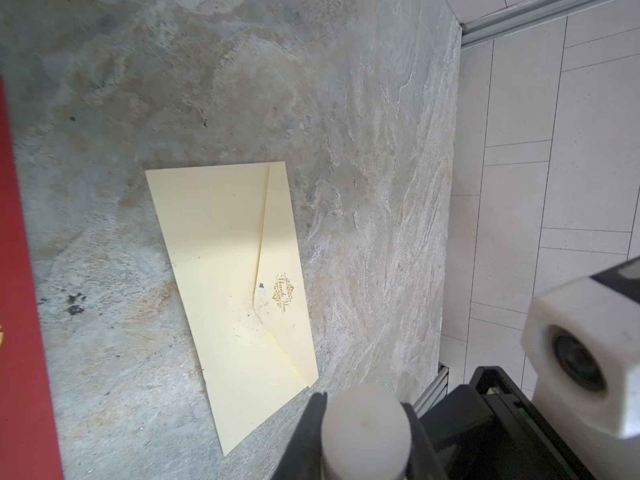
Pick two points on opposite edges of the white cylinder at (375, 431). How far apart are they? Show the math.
Physical size: about 2.4 cm
Endpoints: (321, 431), (411, 431)
Size in the image = 411 - 321 = 90 px
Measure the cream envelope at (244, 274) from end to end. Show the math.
Physical size: about 21.9 cm
Endpoints: (214, 165), (281, 407)
Size in the image = sqrt((281 - 214)^2 + (407 - 165)^2) = 251 px
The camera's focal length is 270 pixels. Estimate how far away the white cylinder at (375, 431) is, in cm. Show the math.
Depth = focal length * physical size / size in the image = 270 * 2.4 / 90 = 7.2 cm
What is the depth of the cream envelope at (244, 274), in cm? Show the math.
Depth = focal length * physical size / size in the image = 270 * 21.9 / 251 = 23.6 cm
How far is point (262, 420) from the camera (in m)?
0.256
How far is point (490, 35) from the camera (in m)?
0.565
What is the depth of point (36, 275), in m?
0.138
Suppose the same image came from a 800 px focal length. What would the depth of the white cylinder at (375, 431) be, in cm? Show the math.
Depth = focal length * physical size / size in the image = 800 * 2.4 / 90 = 21.3 cm
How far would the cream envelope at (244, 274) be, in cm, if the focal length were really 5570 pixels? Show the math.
Depth = focal length * physical size / size in the image = 5570 * 21.9 / 251 = 486.0 cm
